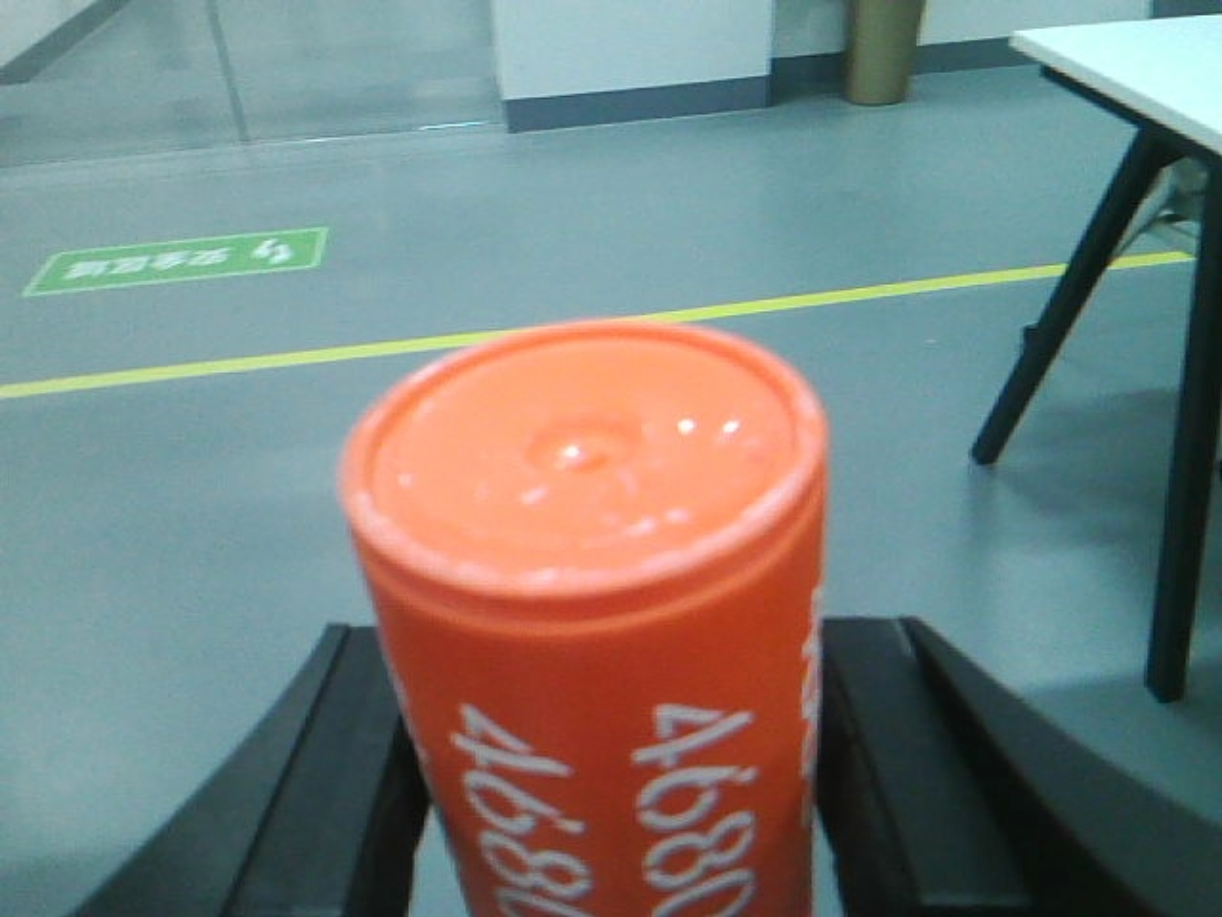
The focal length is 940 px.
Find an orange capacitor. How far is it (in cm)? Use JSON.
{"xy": [602, 633], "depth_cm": 7.3}
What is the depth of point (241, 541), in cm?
161.6
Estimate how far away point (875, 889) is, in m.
0.081
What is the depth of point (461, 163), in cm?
313.6
